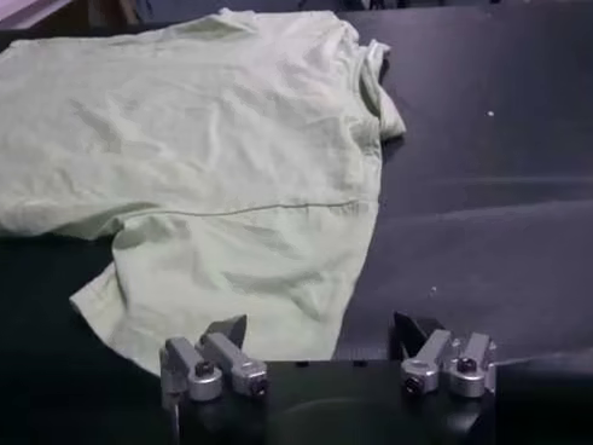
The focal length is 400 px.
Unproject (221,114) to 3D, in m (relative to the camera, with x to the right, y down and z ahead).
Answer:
(-0.075, -0.108, 0.400)

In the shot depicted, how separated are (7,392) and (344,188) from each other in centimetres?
25.1

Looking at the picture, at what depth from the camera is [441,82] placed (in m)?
0.425

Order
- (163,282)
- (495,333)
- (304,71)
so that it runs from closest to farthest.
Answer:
1. (495,333)
2. (163,282)
3. (304,71)

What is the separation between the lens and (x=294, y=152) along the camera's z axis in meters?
0.345

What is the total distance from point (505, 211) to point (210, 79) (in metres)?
0.340

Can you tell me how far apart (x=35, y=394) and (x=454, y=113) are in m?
0.397

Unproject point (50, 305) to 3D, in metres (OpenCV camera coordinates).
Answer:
(-0.163, 0.055, 0.264)

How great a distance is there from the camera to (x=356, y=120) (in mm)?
361

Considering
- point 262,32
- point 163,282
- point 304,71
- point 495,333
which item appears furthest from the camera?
point 262,32

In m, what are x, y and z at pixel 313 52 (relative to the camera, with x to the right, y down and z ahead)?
(0.020, -0.202, 0.477)

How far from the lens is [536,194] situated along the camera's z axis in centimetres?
29.8

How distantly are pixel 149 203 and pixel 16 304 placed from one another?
0.109 metres

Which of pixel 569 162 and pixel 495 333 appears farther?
pixel 569 162

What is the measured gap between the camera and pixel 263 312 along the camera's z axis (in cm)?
24.2

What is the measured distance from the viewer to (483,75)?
16.95 inches

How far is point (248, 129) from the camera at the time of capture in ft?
1.230

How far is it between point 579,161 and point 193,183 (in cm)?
31.5

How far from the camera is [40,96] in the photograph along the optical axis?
0.465 m

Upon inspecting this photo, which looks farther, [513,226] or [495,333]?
[513,226]

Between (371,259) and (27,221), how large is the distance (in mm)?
259

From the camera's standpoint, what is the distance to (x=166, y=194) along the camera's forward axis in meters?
0.318

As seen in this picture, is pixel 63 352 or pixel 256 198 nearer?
pixel 63 352
